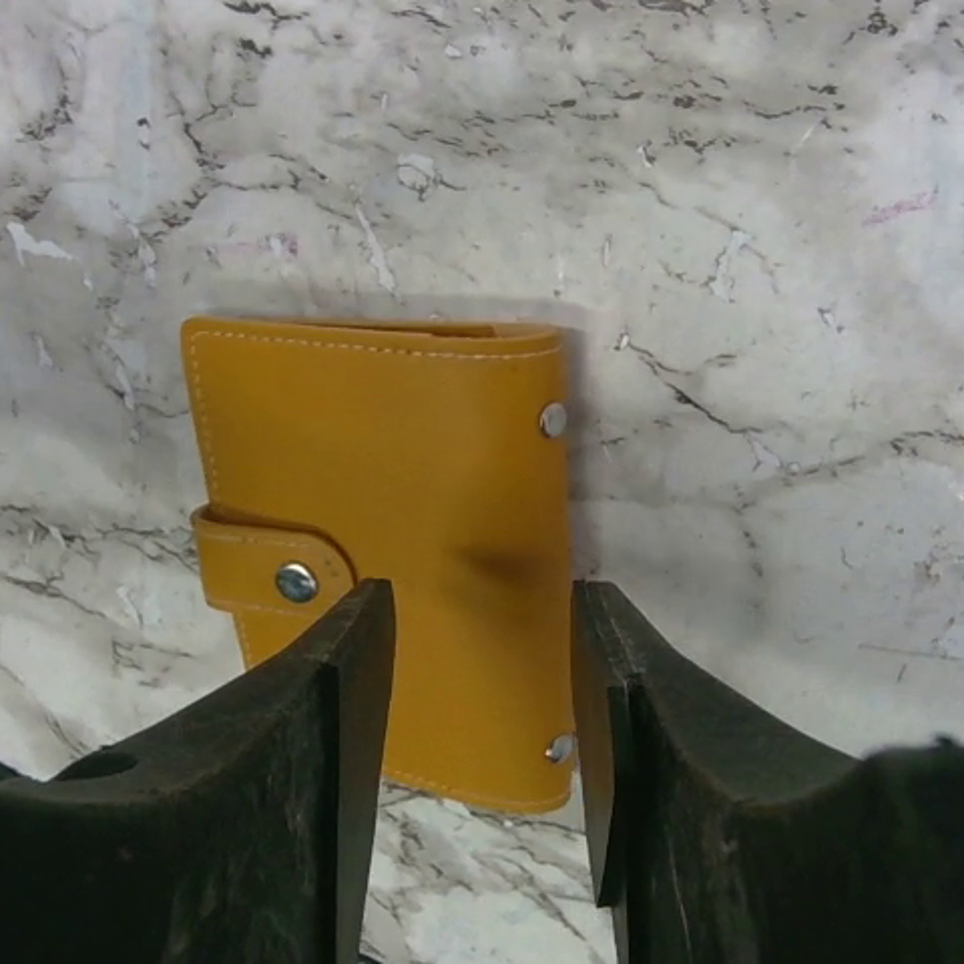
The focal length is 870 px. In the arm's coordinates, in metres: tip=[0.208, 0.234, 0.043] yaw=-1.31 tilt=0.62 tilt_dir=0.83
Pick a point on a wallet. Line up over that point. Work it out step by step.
Wallet: at (378, 430)
Spot straight below the gripper: (518, 556)
Offset right in the picture ≈ -0.027 m
Offset up in the picture ≈ 0.023 m
Picture right, in the arm's axes = (cos(yaw), sin(yaw)) = (cos(-1.31), sin(-1.31)) = (0.258, -0.966)
Picture up, in the arm's axes = (-sin(yaw), cos(yaw)) = (0.966, 0.258)
Move = offset right · picture right + offset up · picture up = -0.027 · (0.258, -0.966) + 0.023 · (0.966, 0.258) = (0.015, 0.032) m
Goal = tip + move = (0.208, 0.234) + (0.015, 0.032) = (0.223, 0.266) m
Length of the move = √(0.015² + 0.032²) = 0.035 m
Lined up already (within 0.02 m)? 0.035 ≥ 0.02, so no
